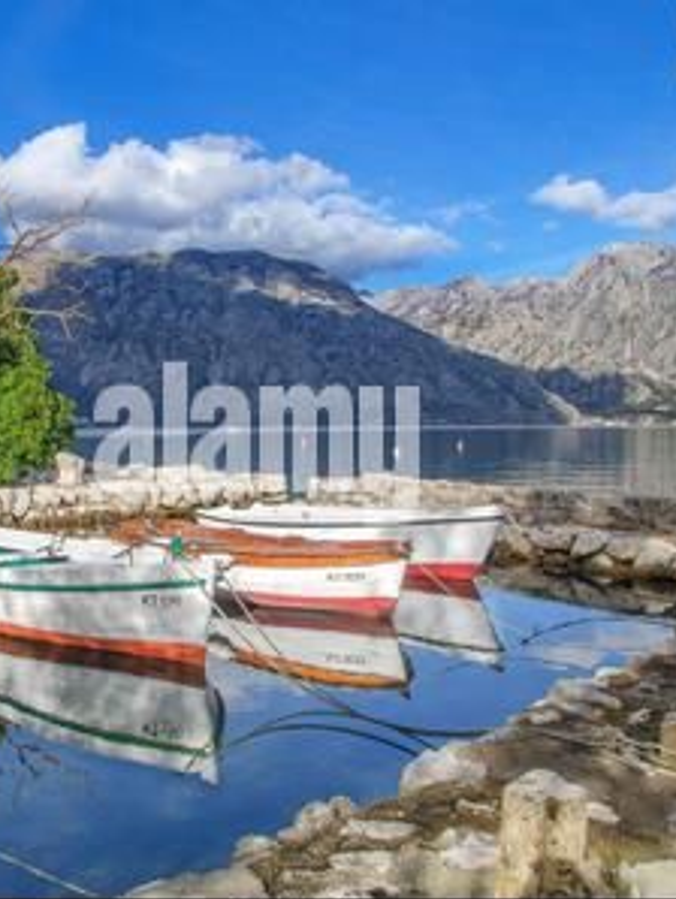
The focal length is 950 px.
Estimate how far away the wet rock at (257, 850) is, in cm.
755.1
